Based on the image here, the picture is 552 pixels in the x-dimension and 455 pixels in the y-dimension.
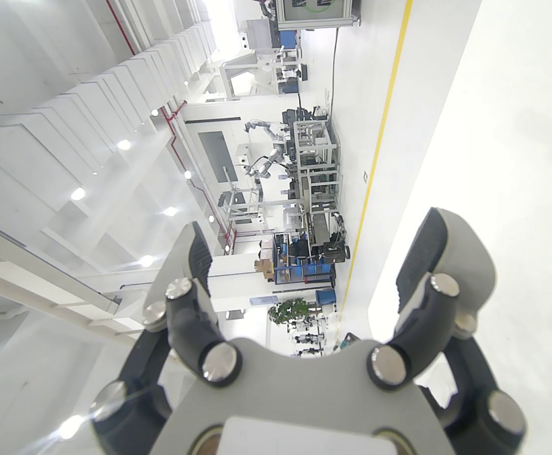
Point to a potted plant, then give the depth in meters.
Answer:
[287,310], 6.051 meters

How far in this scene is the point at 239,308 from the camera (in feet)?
21.270

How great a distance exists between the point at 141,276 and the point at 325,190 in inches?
159.74

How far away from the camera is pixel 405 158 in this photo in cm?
158.3

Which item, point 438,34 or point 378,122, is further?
point 378,122

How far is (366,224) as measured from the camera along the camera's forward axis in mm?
2805

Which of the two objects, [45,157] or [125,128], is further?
[125,128]

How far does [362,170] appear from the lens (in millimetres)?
2677

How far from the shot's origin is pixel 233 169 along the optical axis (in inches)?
282.96

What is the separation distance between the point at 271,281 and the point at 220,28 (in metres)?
6.846

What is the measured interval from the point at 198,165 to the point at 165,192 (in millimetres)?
1498

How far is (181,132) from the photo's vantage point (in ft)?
20.507

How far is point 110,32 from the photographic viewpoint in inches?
186.02

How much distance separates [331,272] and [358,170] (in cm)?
344.0

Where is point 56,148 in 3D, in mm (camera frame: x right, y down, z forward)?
(-2793, -1052, 3192)

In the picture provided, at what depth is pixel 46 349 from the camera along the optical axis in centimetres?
407.9

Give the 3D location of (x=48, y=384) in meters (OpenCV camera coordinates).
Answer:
(-3.386, 2.330, 4.078)

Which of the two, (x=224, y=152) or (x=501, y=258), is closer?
(x=501, y=258)
